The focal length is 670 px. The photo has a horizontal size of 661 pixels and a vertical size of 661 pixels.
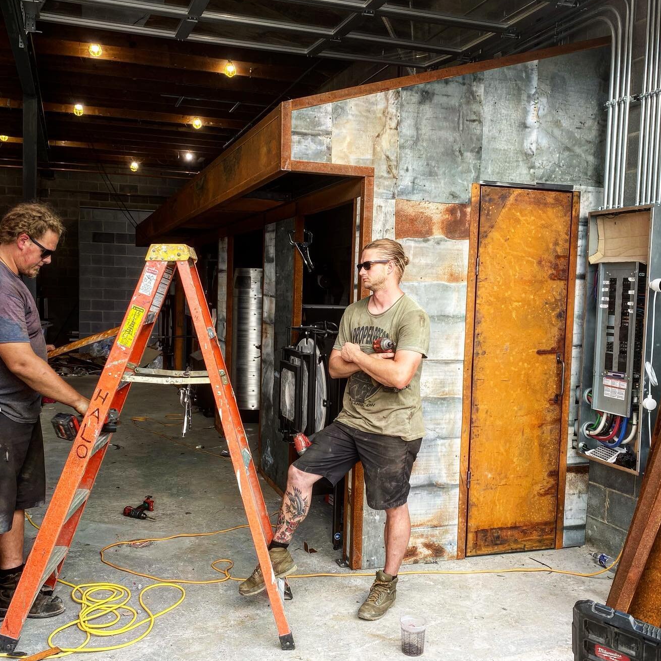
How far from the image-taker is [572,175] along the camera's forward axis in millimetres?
3746

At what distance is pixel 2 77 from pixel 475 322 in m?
4.89

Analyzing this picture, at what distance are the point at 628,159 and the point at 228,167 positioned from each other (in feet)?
7.71

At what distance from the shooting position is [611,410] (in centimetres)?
353

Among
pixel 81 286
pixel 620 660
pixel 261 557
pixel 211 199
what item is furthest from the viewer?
pixel 81 286

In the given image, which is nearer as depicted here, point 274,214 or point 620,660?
point 620,660

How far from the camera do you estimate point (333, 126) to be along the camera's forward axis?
10.8ft

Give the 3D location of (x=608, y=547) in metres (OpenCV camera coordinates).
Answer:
(1.53, 1.20, 3.69)

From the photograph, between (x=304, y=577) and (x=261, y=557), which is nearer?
(x=261, y=557)

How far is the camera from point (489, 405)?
365 centimetres

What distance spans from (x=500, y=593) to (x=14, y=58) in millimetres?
4373

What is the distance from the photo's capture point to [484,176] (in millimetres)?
3588

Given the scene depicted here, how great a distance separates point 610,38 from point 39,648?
13.3 ft

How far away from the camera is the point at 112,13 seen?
158 inches

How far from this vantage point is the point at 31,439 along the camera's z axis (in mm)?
2944

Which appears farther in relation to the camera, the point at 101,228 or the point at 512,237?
the point at 101,228

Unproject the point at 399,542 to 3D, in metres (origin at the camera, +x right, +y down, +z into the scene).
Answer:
(0.31, 0.97, 3.04)

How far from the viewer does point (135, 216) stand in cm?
1224

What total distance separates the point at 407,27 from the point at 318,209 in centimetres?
141

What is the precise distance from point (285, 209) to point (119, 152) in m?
5.50

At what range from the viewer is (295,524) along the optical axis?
3.01m

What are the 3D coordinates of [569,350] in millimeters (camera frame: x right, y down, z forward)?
(1345, 114, 3779)

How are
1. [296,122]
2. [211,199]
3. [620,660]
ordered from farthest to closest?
[211,199]
[296,122]
[620,660]
